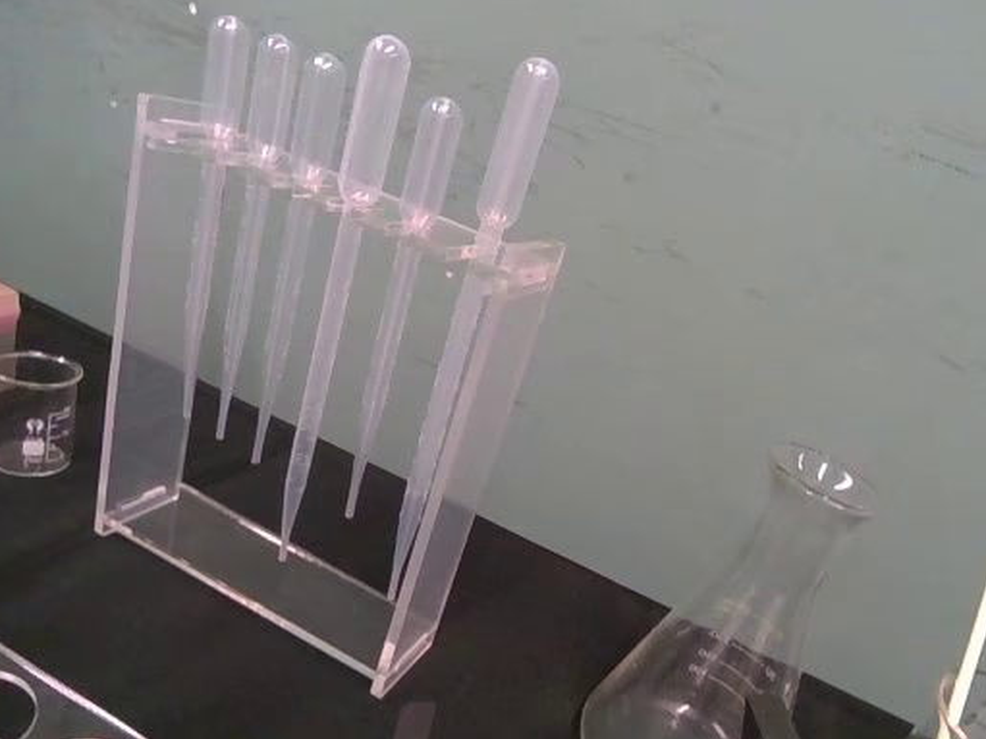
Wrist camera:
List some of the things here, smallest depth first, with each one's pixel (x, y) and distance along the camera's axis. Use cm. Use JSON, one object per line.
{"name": "plastic transfer pipette", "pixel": [535, 85], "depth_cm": 23.0}
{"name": "plastic transfer pipette", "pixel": [384, 64], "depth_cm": 23.3}
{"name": "plastic transfer pipette", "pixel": [440, 120], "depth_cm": 23.4}
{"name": "plastic transfer pipette", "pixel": [323, 78], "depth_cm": 24.6}
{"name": "plastic transfer pipette", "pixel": [228, 45], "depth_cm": 26.2}
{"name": "plastic transfer pipette", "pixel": [269, 116], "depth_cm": 26.7}
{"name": "clear acrylic pipette rack", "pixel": [143, 498], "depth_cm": 35.6}

